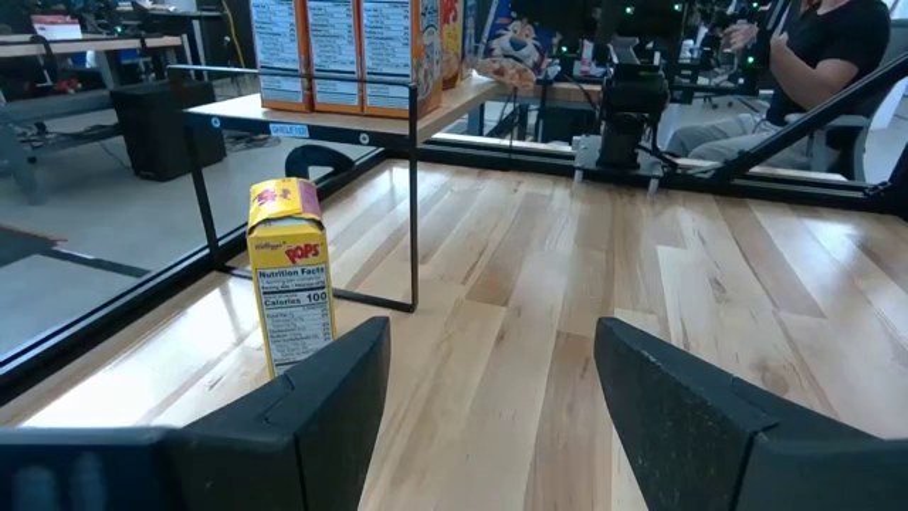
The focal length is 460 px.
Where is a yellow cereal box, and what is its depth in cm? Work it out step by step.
Location: (288, 240)
Edge pixels: (255, 281), (327, 269)
Apparent size = √((327 - 255)² + (281 - 269)²) = 73 px
True size ≈ 3.9 cm
Distance from the camera = focal length × true size / apparent size = 460 × 3.9 / 73 = 24.6 cm
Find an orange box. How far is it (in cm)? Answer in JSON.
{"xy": [402, 22], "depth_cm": 31.9}
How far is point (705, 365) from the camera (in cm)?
7.9
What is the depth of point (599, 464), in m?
0.26
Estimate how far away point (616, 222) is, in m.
0.56
